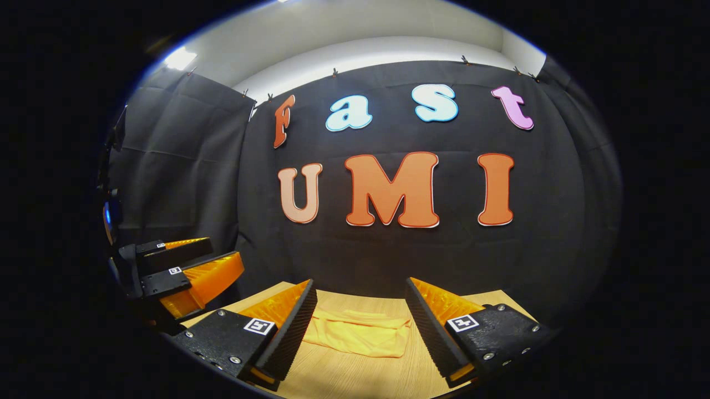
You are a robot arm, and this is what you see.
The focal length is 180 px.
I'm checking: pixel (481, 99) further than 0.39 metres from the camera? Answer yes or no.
yes
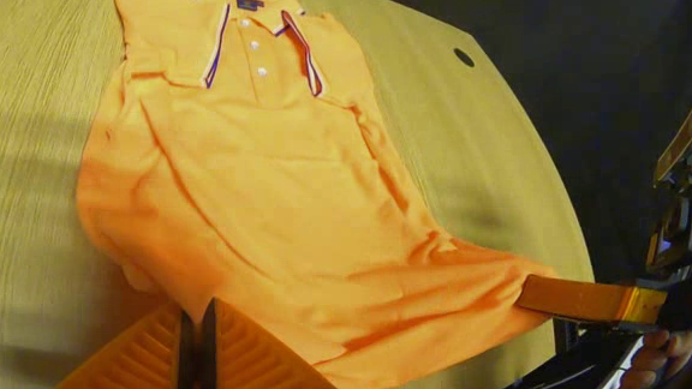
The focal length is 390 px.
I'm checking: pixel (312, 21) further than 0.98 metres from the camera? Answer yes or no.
no
